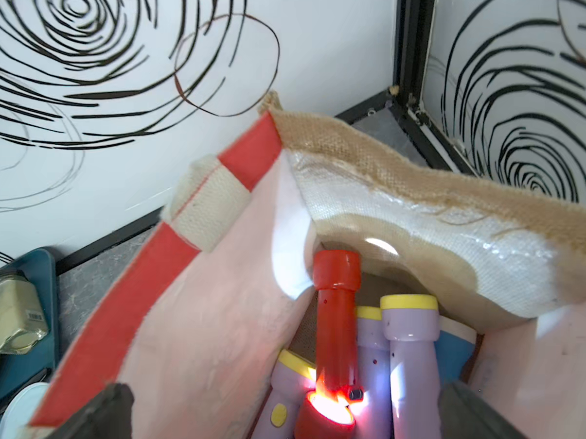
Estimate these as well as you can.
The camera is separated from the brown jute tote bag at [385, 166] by 0.147 m.
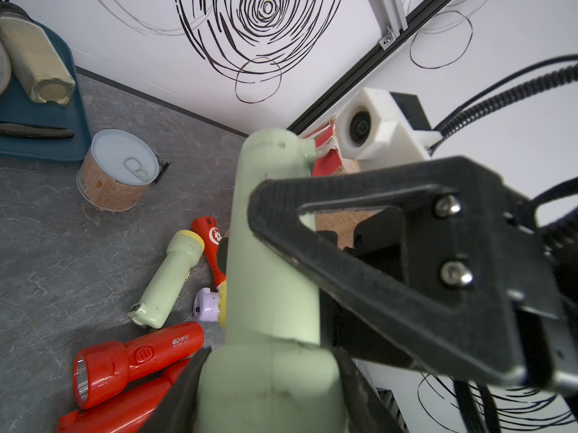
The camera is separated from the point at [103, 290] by 0.254 m.
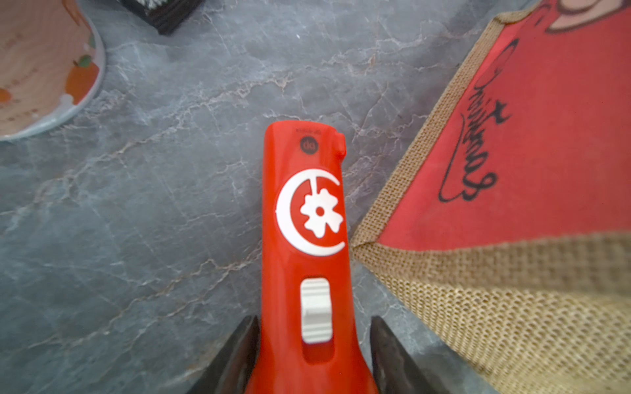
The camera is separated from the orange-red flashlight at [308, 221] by 0.082 m.
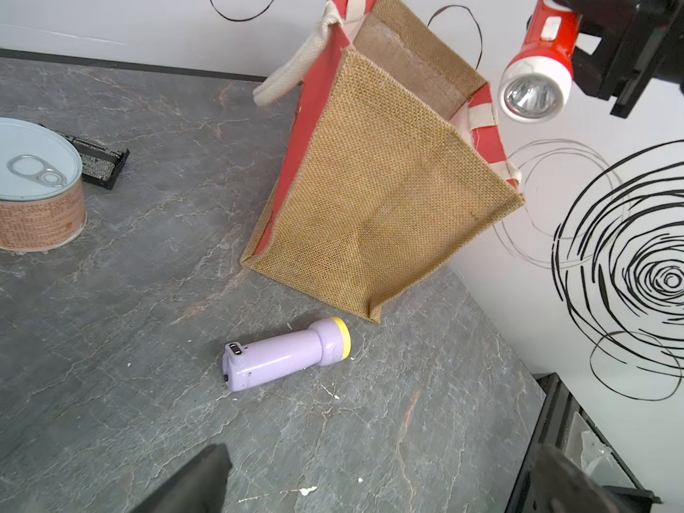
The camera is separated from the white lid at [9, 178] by 0.269 m.
